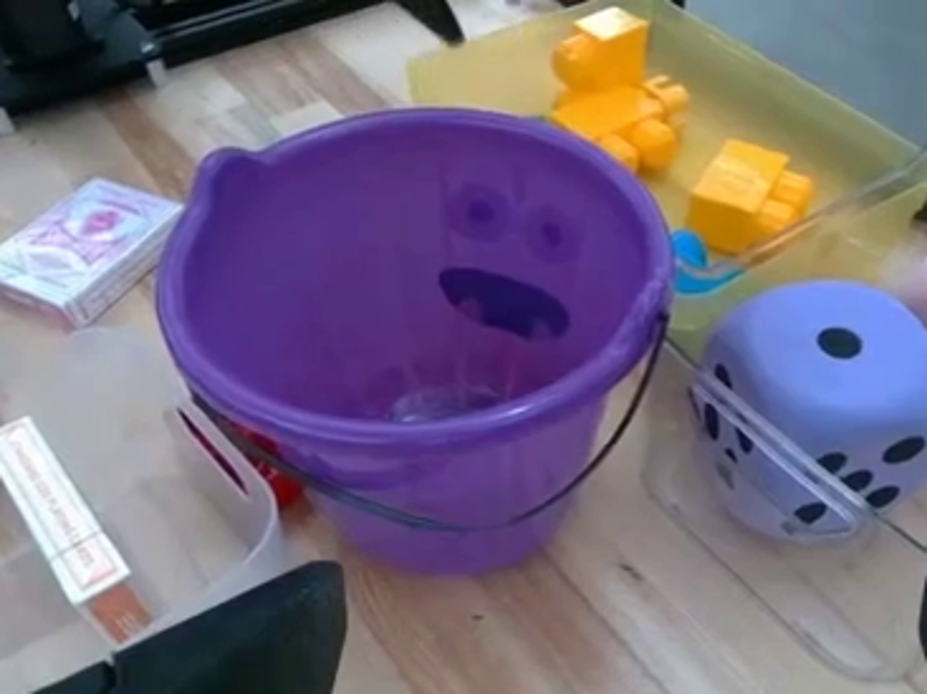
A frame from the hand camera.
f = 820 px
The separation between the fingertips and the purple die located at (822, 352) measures 9.0 inches.
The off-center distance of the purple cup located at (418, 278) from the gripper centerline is 2.9 inches left.
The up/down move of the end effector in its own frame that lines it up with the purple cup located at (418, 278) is 0.1 inches up.
